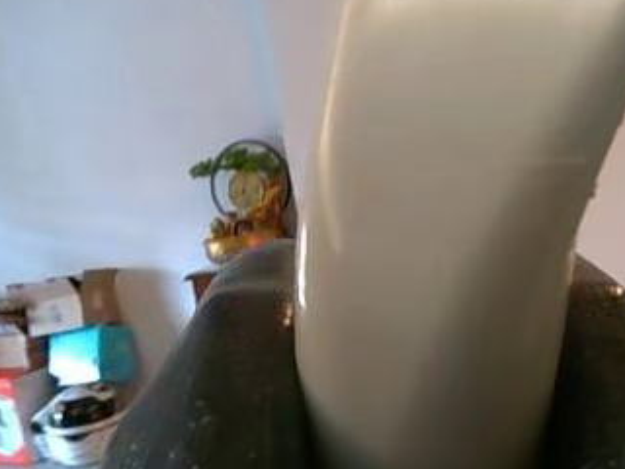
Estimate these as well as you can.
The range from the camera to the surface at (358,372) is 6 cm.
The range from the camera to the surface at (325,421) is 6 cm.
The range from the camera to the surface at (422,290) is 6 cm.
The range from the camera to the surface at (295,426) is 6 cm.
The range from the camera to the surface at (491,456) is 6 cm.
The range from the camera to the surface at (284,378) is 6 cm.
